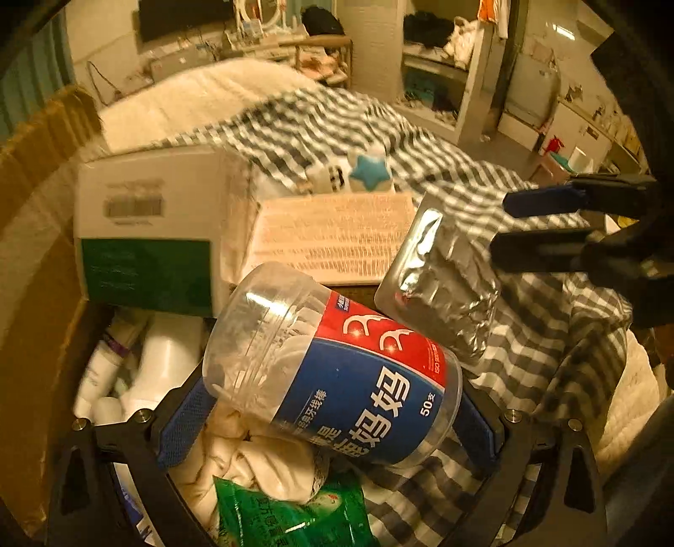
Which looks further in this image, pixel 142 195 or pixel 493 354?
pixel 493 354

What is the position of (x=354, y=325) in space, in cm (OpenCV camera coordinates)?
(0.9, 1.2, 8.7)

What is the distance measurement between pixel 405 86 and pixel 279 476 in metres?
2.62

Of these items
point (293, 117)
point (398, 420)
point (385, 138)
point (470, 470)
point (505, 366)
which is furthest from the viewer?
point (293, 117)

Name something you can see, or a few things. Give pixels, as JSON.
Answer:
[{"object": "green foil packet", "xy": [290, 518]}]

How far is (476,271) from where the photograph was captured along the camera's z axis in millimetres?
137

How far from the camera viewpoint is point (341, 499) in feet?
0.29

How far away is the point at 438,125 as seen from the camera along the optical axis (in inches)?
65.02

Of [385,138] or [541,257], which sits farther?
[385,138]

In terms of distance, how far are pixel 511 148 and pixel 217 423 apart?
9.347ft

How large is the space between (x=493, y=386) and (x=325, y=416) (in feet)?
0.37

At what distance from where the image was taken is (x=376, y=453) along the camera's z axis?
0.08m

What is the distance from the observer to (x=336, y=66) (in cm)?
121.0

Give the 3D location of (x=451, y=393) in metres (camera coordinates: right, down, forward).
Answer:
(0.046, 0.039, 0.082)

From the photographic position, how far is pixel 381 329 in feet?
0.29

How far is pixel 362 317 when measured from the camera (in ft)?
0.30

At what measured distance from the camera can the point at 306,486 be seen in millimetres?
90

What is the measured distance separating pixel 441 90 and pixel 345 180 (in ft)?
7.64
